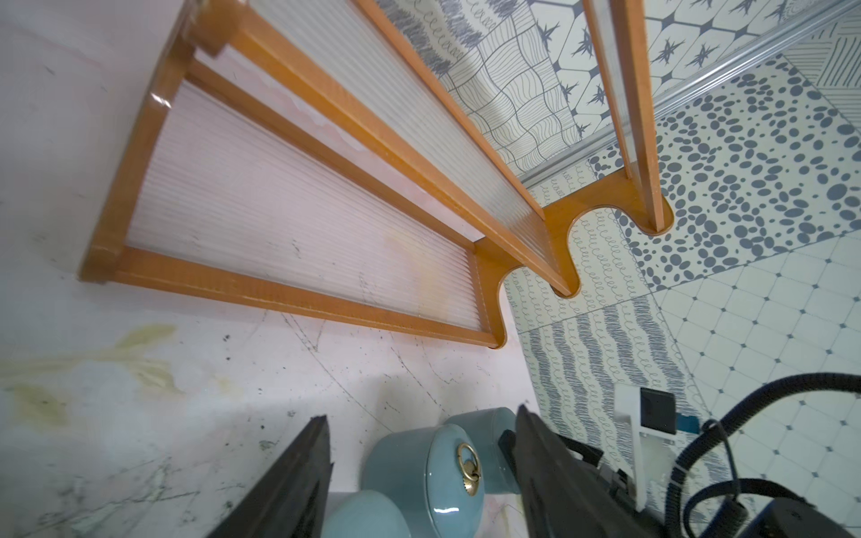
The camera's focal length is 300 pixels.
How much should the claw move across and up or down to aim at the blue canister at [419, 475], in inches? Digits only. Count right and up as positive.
[-0.2, -5.6]
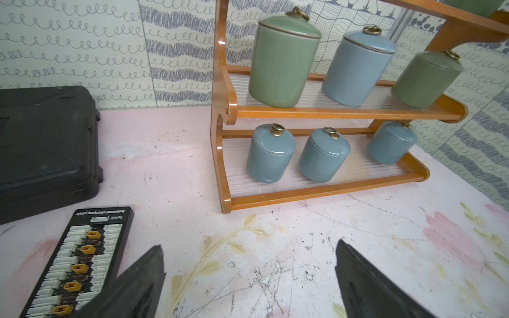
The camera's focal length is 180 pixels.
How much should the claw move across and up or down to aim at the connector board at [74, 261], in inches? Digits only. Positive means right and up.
[-7.9, -4.2]
